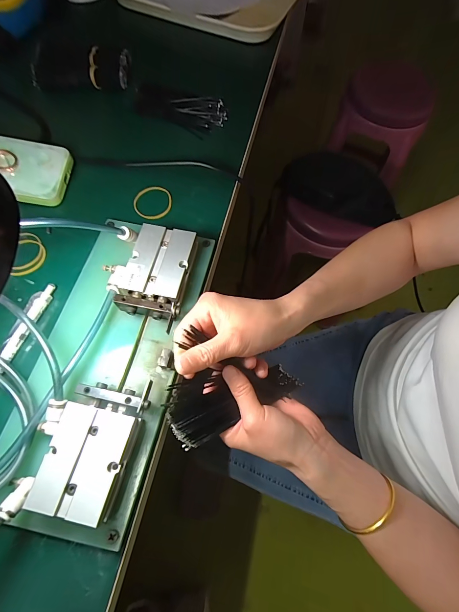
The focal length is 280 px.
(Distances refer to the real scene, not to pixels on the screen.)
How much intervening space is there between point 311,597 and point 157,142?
120.0cm

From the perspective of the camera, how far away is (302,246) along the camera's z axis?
75.5cm

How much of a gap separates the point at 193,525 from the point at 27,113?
100.0 centimetres

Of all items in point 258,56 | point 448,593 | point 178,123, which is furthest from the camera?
point 258,56

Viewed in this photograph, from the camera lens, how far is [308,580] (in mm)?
787

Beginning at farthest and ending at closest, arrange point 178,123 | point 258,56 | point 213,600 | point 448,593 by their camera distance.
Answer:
point 213,600, point 258,56, point 178,123, point 448,593

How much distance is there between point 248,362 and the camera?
9.44 inches

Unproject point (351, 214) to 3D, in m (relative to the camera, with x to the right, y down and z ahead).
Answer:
(0.300, -0.217, 0.697)

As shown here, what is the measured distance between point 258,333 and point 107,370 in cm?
13.8

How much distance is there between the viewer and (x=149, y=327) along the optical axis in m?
0.27

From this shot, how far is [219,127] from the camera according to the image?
0.40m

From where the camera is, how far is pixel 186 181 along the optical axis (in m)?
0.35

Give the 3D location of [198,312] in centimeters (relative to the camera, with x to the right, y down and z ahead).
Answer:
(-2.5, 0.7, 24.3)

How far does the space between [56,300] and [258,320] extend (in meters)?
0.21

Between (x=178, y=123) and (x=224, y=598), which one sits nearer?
(x=178, y=123)

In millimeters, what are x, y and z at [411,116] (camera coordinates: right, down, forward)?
(569, -578, 900)

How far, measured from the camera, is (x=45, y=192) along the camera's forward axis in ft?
1.11

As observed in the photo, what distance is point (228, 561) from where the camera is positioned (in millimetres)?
763

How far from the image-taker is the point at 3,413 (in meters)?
0.25

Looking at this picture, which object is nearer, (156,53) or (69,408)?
(69,408)

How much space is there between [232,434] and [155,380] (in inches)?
3.29

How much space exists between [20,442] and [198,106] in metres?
0.43

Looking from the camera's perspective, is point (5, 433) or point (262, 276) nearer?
point (5, 433)
